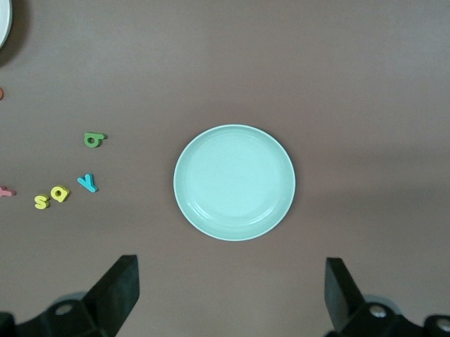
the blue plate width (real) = 19.9cm.
